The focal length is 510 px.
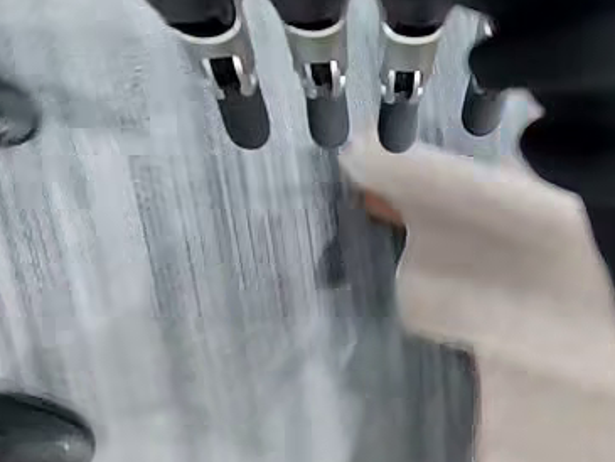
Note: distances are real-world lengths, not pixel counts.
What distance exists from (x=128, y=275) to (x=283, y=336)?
0.674 feet

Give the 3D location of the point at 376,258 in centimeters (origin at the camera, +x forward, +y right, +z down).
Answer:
(70.2, 9.7, 3.8)

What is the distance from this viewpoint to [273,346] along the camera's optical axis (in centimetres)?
69.4

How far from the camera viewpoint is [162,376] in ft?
2.192

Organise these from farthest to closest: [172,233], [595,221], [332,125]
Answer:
[172,233]
[332,125]
[595,221]

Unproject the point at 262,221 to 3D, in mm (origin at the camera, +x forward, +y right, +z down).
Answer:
(651, -55, -12)

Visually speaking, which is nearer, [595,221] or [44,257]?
[595,221]

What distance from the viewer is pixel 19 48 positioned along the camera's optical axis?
54.2 centimetres

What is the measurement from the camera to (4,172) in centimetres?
57.5

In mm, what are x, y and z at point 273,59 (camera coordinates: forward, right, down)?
(605, -39, -203)

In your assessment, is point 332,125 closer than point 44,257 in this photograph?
Yes

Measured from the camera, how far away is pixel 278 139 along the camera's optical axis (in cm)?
63.1

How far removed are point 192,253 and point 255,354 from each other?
0.159m

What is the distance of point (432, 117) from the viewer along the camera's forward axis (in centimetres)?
64.1

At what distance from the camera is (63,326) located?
62.6 cm

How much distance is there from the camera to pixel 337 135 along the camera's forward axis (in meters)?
0.181

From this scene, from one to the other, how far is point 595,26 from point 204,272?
62.5cm

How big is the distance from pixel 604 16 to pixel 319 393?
722 millimetres

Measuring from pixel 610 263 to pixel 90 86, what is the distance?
0.587 meters

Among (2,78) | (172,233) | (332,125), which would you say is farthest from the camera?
(172,233)

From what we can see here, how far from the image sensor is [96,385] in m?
0.651

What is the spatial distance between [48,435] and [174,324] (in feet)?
0.571
